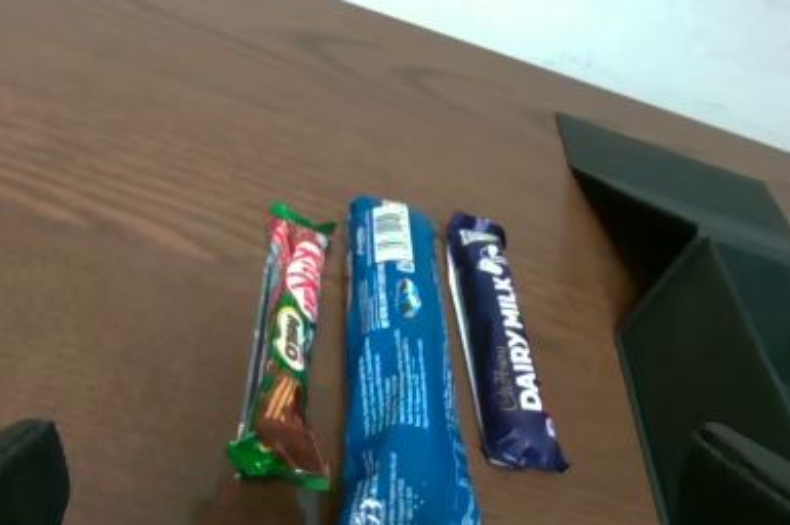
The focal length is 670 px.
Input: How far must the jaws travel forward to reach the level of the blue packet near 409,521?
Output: 7.8 cm.
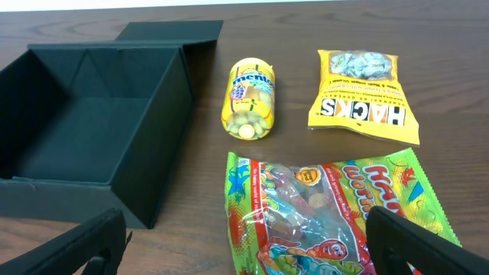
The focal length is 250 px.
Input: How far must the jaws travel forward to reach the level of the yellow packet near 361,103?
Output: 20.7 cm.
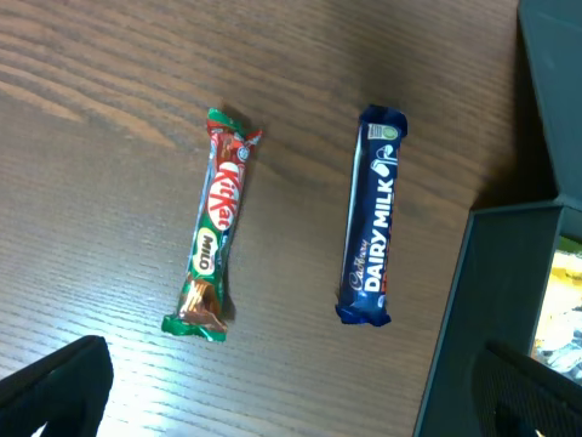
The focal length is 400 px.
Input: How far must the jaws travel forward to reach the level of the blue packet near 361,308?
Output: 13.3 cm.
